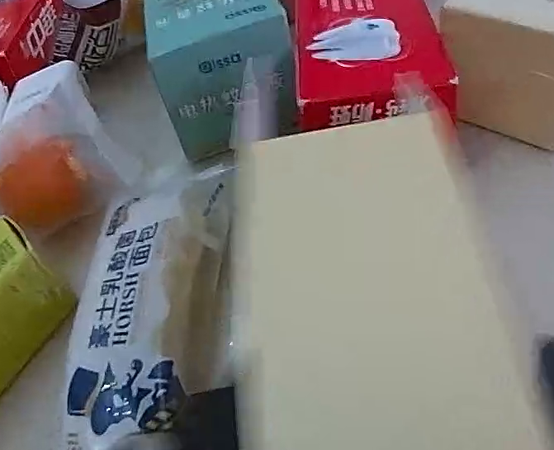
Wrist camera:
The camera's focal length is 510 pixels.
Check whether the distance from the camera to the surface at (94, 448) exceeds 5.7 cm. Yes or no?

yes

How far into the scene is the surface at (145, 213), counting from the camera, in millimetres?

around 152 mm

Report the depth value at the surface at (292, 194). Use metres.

around 0.107 m

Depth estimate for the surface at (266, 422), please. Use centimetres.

around 8.0 cm

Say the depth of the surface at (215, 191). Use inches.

around 6.1 in

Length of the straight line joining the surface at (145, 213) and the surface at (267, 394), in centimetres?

around 8.5 cm

